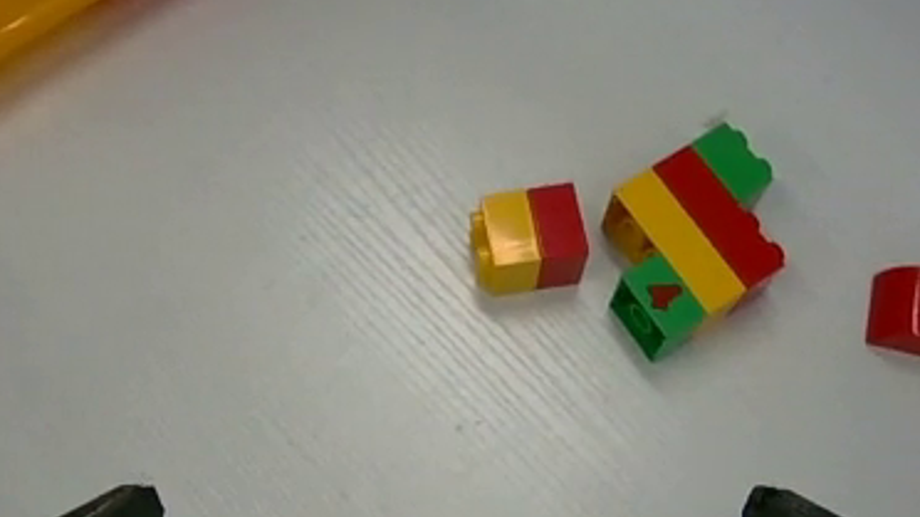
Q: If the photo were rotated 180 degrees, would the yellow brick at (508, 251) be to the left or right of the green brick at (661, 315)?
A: Right.
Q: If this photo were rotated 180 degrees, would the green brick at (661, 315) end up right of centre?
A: No.
